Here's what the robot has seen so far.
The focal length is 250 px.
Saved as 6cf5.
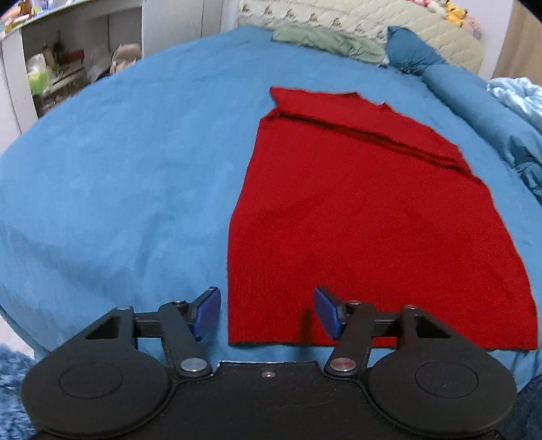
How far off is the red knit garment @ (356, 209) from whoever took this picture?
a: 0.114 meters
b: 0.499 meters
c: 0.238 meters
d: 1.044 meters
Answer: c: 0.238 meters
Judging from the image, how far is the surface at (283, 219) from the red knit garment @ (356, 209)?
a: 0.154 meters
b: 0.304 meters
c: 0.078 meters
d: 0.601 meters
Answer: c: 0.078 meters
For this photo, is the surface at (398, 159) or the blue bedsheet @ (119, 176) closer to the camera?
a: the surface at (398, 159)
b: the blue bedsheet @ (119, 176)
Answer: b: the blue bedsheet @ (119, 176)
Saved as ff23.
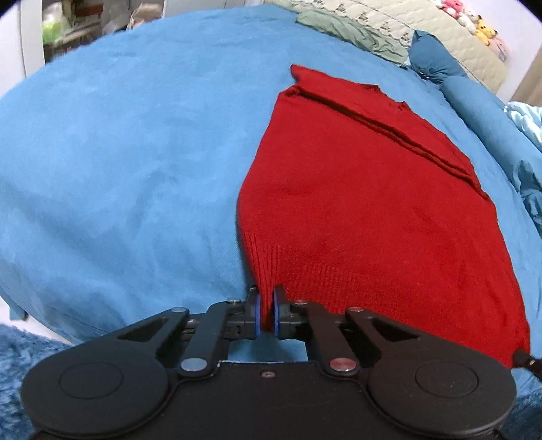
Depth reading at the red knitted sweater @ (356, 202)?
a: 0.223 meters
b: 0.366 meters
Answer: a: 0.223 meters
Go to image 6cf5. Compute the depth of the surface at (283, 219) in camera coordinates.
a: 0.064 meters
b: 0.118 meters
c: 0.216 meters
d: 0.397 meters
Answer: c: 0.216 meters
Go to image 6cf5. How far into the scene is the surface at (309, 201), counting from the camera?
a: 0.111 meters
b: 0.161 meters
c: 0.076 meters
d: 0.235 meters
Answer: d: 0.235 meters
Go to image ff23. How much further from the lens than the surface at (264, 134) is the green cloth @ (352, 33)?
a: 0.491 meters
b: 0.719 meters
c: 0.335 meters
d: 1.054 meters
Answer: b: 0.719 meters
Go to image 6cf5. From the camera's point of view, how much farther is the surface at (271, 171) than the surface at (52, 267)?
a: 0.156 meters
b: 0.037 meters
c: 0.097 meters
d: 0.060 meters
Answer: c: 0.097 meters
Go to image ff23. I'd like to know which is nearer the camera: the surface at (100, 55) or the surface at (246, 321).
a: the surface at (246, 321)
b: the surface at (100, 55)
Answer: a: the surface at (246, 321)
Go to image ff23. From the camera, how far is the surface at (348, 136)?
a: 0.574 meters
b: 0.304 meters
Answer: b: 0.304 meters
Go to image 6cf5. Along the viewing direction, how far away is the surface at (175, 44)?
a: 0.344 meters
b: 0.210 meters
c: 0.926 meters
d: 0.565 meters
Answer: c: 0.926 meters
